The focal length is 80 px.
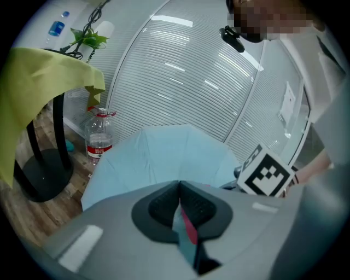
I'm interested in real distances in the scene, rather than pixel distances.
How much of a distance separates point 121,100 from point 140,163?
2.201ft

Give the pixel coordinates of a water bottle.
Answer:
(99, 137)

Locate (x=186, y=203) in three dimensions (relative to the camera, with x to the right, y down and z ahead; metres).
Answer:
(0.013, 0.079, 0.086)

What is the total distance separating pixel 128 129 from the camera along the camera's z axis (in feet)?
2.362

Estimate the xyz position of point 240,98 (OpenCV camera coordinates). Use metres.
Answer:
(0.571, -0.367, 0.591)

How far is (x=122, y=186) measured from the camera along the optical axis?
219mm

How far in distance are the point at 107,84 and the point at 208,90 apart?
913 millimetres

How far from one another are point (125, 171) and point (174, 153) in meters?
0.188

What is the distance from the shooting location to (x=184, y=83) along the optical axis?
57.9cm

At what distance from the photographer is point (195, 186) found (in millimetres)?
86

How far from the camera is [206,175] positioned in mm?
259

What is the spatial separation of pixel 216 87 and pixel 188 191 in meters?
0.761

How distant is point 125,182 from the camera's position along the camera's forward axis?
0.228 metres

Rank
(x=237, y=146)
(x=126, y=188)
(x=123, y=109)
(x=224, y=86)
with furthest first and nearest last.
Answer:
1. (x=237, y=146)
2. (x=123, y=109)
3. (x=224, y=86)
4. (x=126, y=188)

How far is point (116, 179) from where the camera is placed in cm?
23.4

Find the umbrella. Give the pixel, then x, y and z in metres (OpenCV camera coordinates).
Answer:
(164,153), at (-0.042, 0.054, 0.300)

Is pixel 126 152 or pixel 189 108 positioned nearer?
pixel 126 152

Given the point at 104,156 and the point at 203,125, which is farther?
the point at 203,125

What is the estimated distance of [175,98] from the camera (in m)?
0.620
